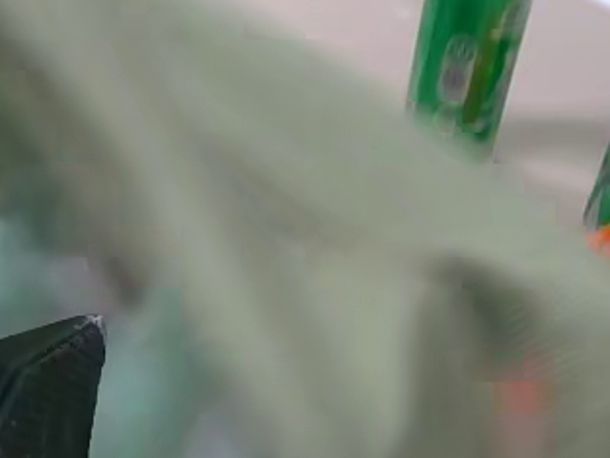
[request] If I'm looking through this camera, how far away is pixel (24, 447)? Tell me briefly.
[reply] The camera's distance to pixel (24, 447) comes out to 7.3 centimeters.
[request] Could you estimate how far pixel (49, 404) is from the camera? Tell me briefly.
[reply] Pixel (49, 404) appears at a camera distance of 8.1 centimeters.
[request] camera to pixel (76, 402) longer than camera to pixel (478, 20)?
[reply] no
[request] What's the spatial distance between pixel (24, 447) and pixel (49, 404)? Tell me briefly.
[reply] Going straight from pixel (24, 447) to pixel (49, 404) covers 0.8 centimeters.
[request] If you measured from the camera, how much farther would pixel (6, 172) be than pixel (6, 408)? Answer in a sentence.
[reply] Pixel (6, 172) sits deeper in the scene than pixel (6, 408), by 13.7 centimeters.
